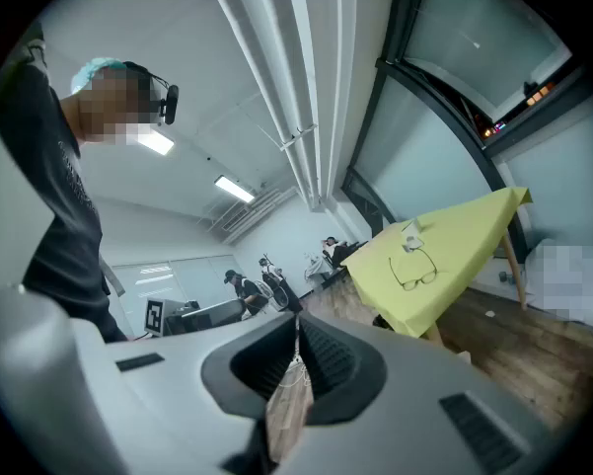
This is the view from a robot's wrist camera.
What distance separates pixel column 257, row 227 from the camera? Report lengths in metres. Number only.
4.17

What distance separates pixel column 211, row 215 from the camera? Report lengths in metres. Number only.
3.51

What distance separates pixel column 190, row 238 from the camera? Report lengths in metres. Number only.
2.91

What distance separates pixel column 412, row 321 from the camera? Report lengths in metres. Number only.
0.32

What distance separates pixel column 351, row 212 from the camera? Report lengths in metres. Number only.
3.02

What distance separates pixel column 375, row 162 from the camera? Report lengths in metres. Number only.
1.64

What's the camera's distance to pixel column 391, row 309? Report lengths in metres. Number only.
0.42

